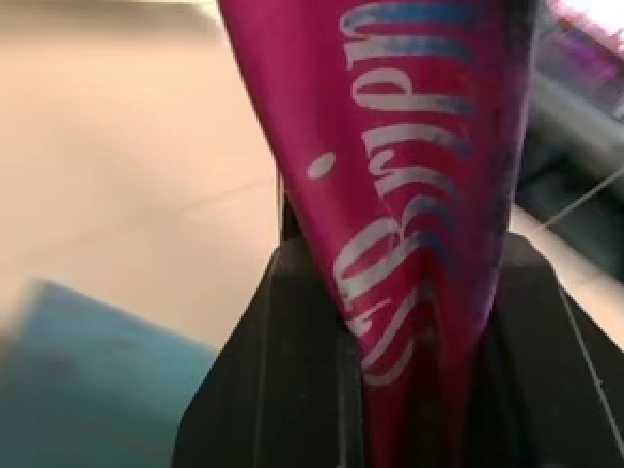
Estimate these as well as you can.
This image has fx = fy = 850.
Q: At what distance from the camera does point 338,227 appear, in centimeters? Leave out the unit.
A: 6.3
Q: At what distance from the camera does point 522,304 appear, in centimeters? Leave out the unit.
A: 6.9
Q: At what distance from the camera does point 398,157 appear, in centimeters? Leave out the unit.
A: 6.0
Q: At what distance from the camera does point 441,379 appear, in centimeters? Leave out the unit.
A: 6.8
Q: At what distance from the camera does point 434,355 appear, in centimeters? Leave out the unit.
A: 6.7
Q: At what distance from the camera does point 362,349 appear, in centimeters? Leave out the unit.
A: 6.7
